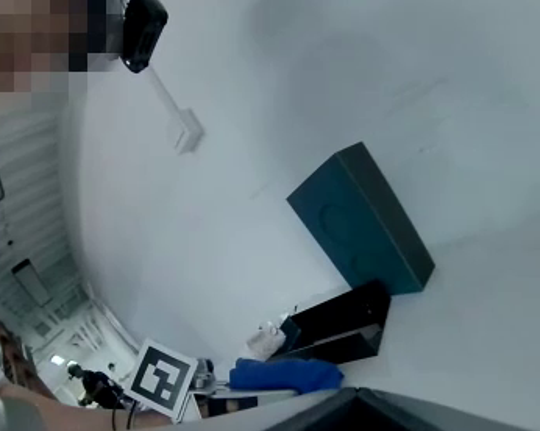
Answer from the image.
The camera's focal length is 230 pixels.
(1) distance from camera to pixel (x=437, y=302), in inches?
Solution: approx. 9.6 in
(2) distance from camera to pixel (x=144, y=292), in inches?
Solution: approx. 60.0 in
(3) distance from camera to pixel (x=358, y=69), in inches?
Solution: approx. 15.1 in
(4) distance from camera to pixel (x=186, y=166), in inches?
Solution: approx. 29.5 in
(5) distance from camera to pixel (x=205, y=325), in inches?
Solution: approx. 45.5 in
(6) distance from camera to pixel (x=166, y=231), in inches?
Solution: approx. 38.4 in
